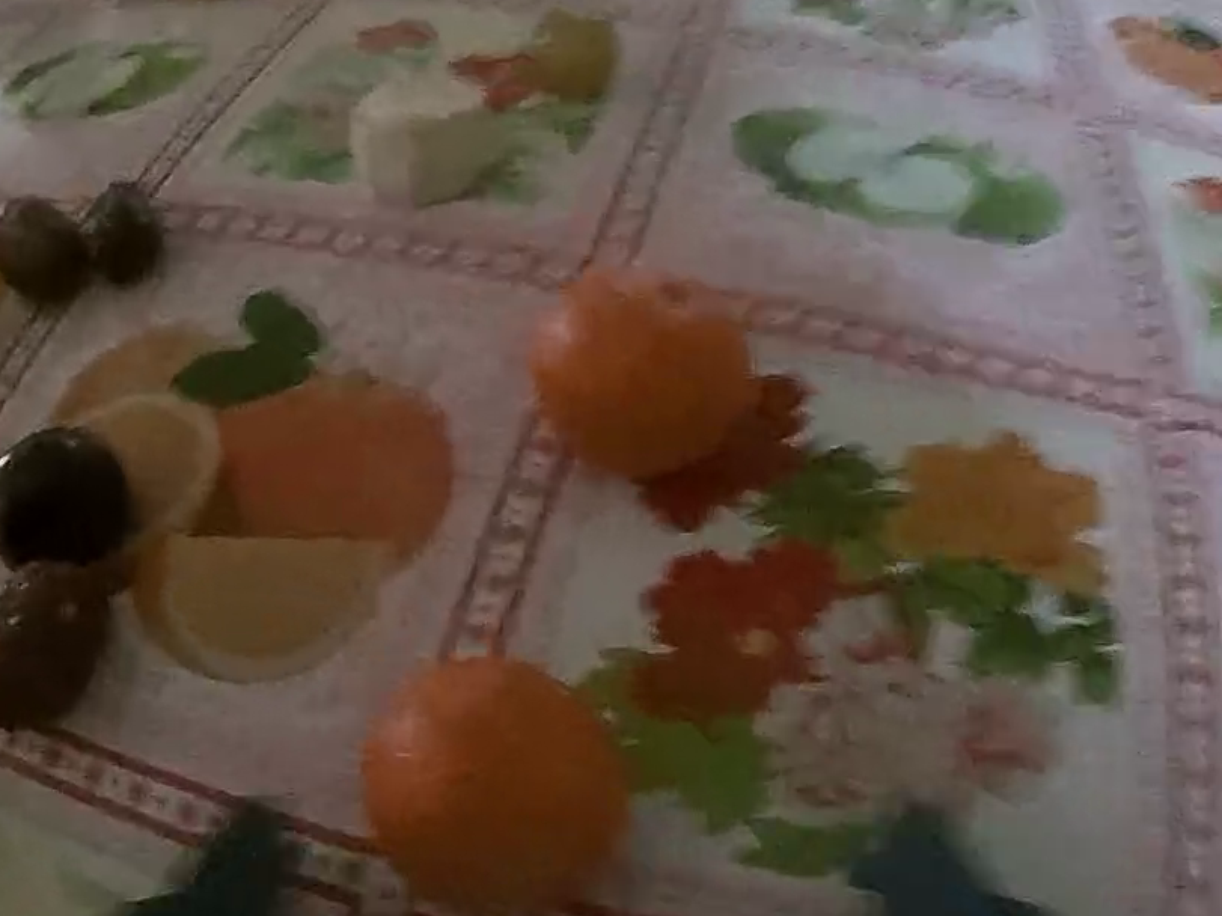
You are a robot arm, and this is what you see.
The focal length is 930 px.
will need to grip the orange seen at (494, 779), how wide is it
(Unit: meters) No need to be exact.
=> About 0.03 m across.
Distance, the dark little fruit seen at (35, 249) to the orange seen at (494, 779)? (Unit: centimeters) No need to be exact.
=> It comes to 16 cm.
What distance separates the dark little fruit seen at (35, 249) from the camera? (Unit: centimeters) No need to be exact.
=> Looks like 17 cm.
